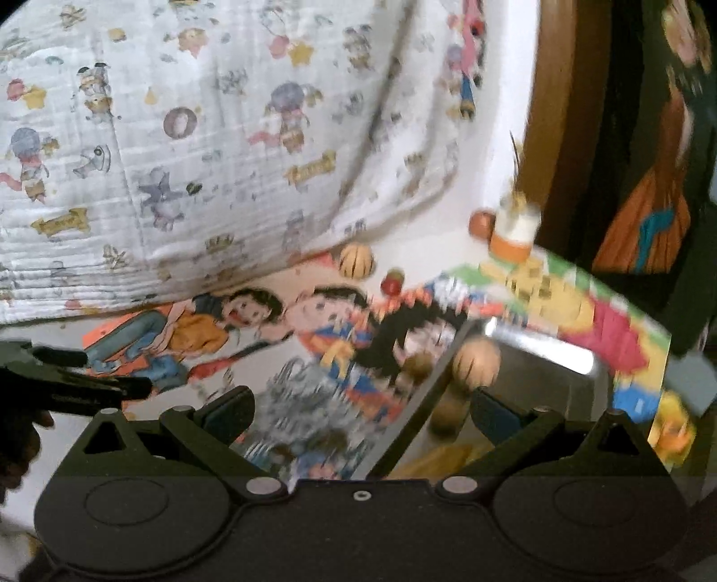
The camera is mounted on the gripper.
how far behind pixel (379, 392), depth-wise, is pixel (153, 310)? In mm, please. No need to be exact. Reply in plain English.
by 53 mm

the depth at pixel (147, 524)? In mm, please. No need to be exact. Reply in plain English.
That's 38 mm.

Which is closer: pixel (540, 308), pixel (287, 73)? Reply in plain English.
Pixel (287, 73) is closer to the camera.

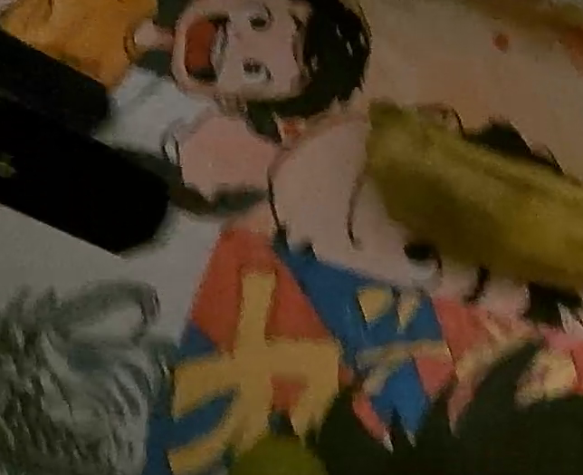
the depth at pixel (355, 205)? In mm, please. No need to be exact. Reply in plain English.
That's 228 mm.

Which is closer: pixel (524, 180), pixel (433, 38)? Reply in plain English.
Pixel (524, 180) is closer to the camera.

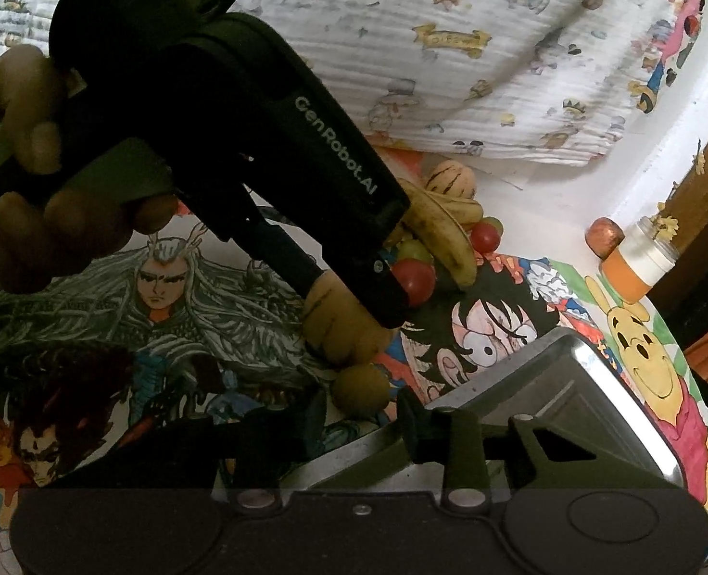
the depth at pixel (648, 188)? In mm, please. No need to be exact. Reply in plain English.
That's 429 mm.

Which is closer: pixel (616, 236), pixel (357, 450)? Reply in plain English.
Pixel (357, 450) is closer to the camera.

